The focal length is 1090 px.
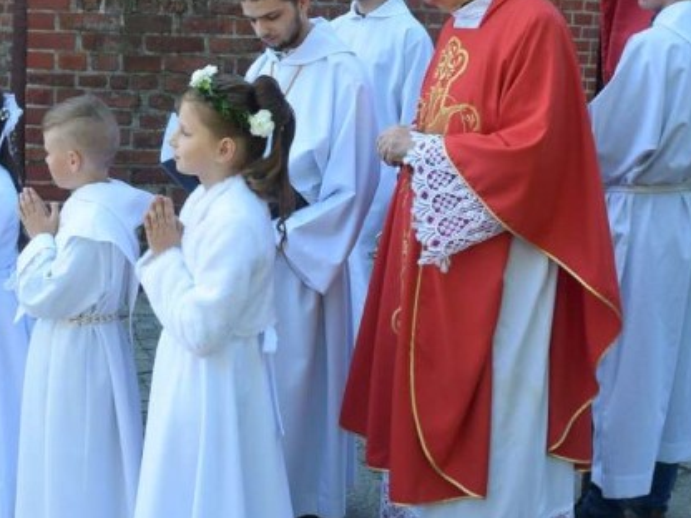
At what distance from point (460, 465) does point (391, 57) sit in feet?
6.67

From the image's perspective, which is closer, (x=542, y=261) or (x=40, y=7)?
(x=542, y=261)

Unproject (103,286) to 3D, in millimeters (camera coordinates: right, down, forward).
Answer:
(-655, 74, 2934)

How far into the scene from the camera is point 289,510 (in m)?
2.83

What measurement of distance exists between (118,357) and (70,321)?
0.56 feet

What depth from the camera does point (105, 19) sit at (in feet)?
20.5

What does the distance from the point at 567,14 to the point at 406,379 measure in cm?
687

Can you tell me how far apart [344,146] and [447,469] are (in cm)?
105

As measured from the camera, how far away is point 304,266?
10.9 feet

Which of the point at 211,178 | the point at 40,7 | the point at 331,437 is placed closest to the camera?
the point at 211,178

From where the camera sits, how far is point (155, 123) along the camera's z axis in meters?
6.51

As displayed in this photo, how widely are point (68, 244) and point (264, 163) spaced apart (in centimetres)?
57

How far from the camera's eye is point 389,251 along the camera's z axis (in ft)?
10.7

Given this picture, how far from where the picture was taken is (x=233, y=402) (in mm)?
2679

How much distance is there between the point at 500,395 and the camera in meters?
2.99

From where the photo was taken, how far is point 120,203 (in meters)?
2.92

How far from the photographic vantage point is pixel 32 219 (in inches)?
116

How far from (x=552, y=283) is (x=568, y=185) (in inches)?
10.7

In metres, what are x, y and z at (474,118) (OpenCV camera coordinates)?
(0.34, -0.37, 2.93)

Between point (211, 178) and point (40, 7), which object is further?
point (40, 7)

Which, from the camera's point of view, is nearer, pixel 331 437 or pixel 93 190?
pixel 93 190

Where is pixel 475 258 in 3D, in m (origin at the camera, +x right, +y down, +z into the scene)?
(0.35, 0.00, 2.94)

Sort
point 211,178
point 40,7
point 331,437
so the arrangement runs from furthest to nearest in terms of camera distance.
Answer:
point 40,7
point 331,437
point 211,178
